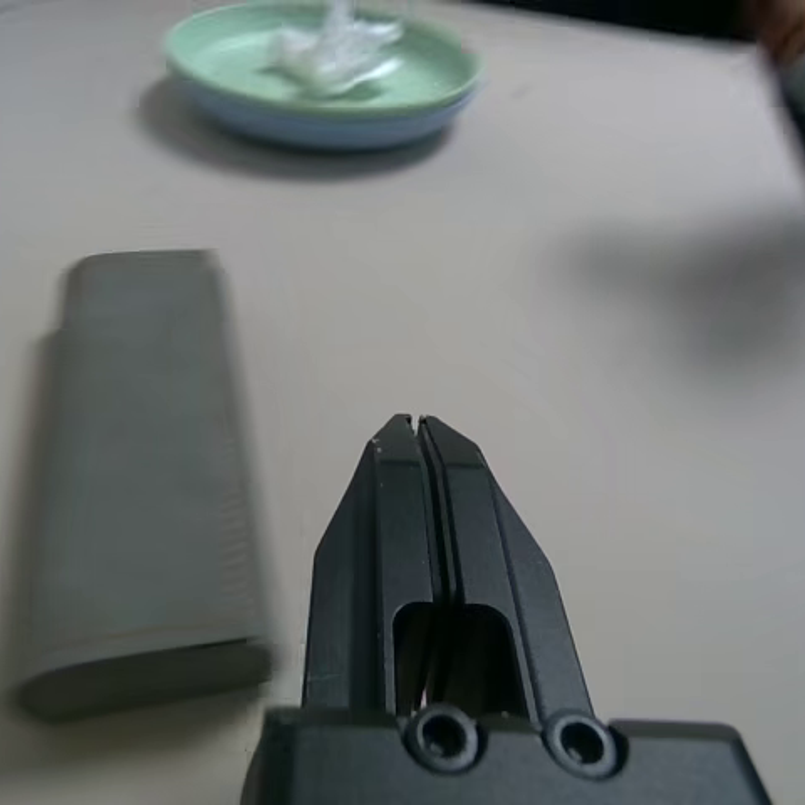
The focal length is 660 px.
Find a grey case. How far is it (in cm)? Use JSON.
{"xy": [146, 604], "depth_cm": 15.2}
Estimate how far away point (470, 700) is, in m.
0.083
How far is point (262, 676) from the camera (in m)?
0.162
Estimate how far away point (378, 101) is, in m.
0.417
